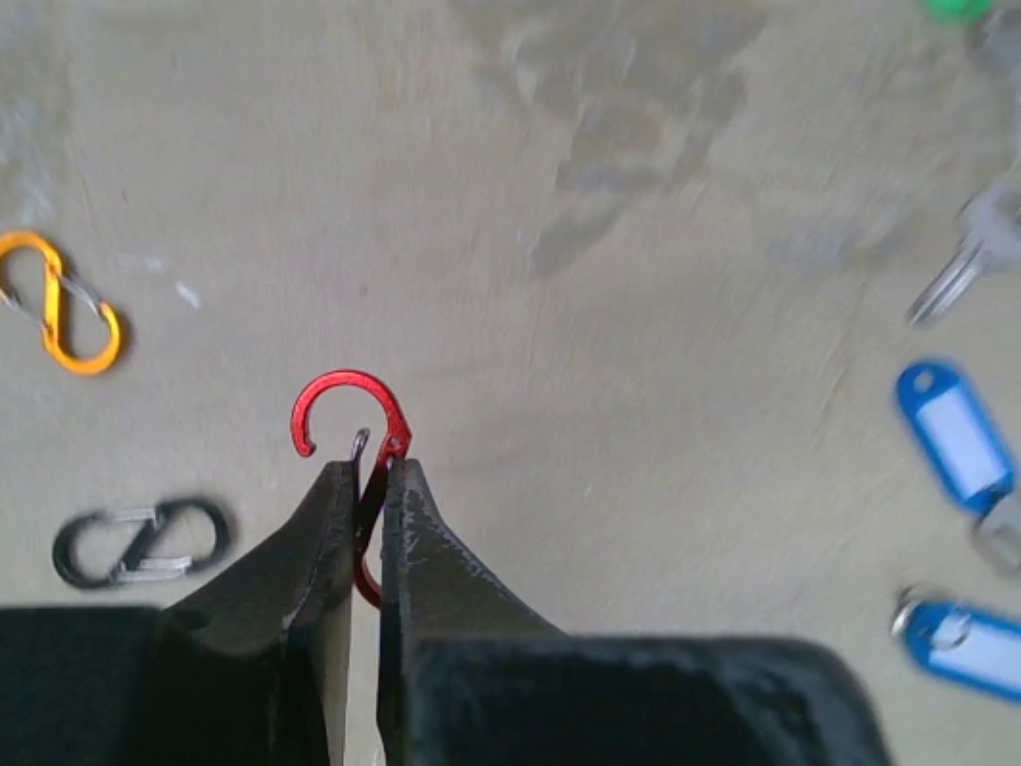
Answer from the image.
Operator: With y measured downward from the top of the image, whose center has the higher y number, the orange clip at [12, 240] or the red clip at [396, 442]?
Robot: the red clip
Operator: If the black clip at [135, 567] were moved to the other side of the red clip at [396, 442], which way would it travel in the picture, left or right?
Robot: right
Operator: If the red clip at [396, 442] and the orange clip at [12, 240] traded places, would the orange clip at [12, 240] then be on the right or left of the red clip at [396, 442] in the photo?
Robot: right
